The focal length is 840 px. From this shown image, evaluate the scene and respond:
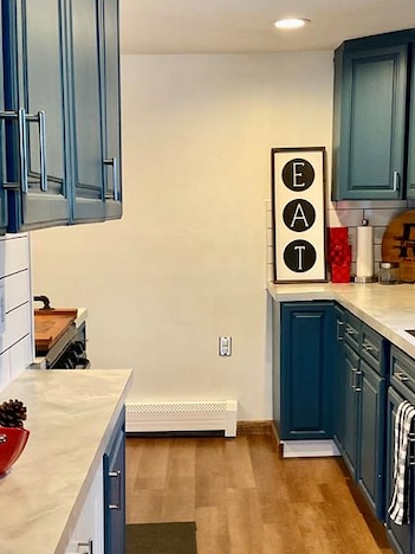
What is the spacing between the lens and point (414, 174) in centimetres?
420

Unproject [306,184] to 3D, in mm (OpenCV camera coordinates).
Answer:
(571, -532, 4845)

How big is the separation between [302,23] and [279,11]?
0.28 meters

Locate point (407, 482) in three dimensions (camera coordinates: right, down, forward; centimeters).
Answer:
(68, 70, 281)

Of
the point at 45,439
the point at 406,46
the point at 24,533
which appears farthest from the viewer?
the point at 406,46

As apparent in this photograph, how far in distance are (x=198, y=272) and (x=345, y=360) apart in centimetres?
121

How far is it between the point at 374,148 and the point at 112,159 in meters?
2.22

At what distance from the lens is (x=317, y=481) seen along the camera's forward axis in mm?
4203

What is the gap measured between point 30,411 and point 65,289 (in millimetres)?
3051

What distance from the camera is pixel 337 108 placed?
15.6 ft

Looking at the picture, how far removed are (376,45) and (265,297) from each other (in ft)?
5.05

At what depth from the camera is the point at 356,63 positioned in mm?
4473

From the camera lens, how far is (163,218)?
495cm

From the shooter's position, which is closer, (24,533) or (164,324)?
(24,533)

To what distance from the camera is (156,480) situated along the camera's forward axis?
427 cm

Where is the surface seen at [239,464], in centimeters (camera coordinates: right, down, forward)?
(17, 101, 449)

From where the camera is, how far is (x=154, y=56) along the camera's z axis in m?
4.86

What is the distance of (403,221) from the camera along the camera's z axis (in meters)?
4.77

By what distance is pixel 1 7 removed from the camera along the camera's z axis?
1.25m

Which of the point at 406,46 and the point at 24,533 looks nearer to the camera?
the point at 24,533

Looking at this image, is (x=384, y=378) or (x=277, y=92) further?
(x=277, y=92)

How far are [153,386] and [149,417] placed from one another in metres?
0.19

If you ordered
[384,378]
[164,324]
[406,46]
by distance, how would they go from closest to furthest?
[384,378], [406,46], [164,324]
